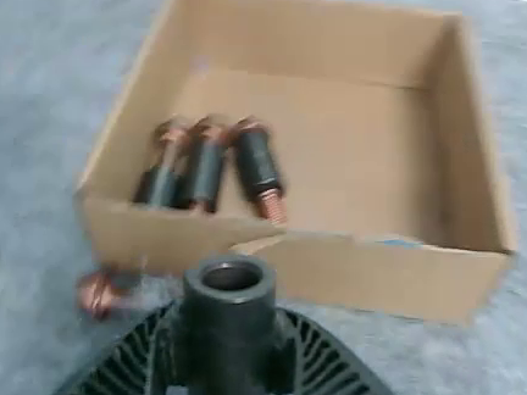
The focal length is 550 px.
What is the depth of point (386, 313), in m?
0.226
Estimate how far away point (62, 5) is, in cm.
36.1
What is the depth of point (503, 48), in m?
0.355
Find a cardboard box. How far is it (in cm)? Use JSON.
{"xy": [365, 92], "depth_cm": 31.6}
